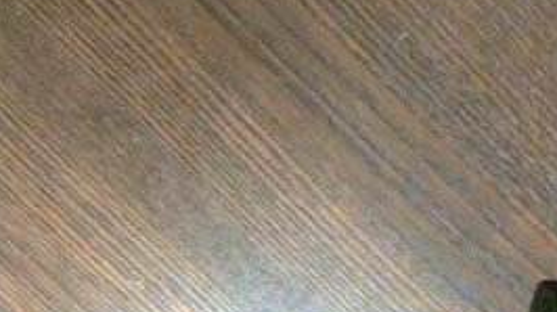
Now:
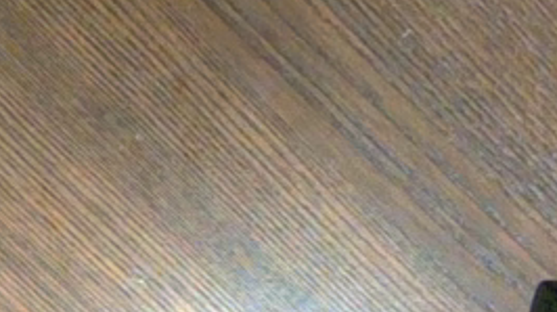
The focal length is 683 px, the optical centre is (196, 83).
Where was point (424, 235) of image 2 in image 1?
[420, 237]
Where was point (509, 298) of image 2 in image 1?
[506, 299]
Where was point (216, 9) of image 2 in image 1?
[214, 12]
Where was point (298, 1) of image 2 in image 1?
[295, 4]
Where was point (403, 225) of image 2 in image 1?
[399, 227]
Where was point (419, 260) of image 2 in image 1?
[416, 262]
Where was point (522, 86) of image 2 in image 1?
[517, 89]
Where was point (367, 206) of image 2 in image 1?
[364, 208]
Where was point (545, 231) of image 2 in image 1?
[541, 233]
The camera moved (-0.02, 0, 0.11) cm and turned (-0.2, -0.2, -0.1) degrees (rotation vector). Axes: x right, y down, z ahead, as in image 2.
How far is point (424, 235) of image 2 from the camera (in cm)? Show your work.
In image 1: (420, 237)
Lens distortion: small
Corrected for the turn = (420, 237) rotated by (0.2, 0.2, 0.1) degrees = (422, 235)
Parallax in x = 422 - 424 = -2 px, too small to triangulate
Estimated depth ≈ 19.9 cm
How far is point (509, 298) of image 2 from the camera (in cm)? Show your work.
In image 1: (506, 299)
Lens distortion: small
Corrected for the turn = (506, 299) rotated by (0.2, 0.2, 0.1) degrees = (508, 297)
Parallax in x = 508 - 509 = -1 px, too small to triangulate
Estimated depth ≈ 20.2 cm
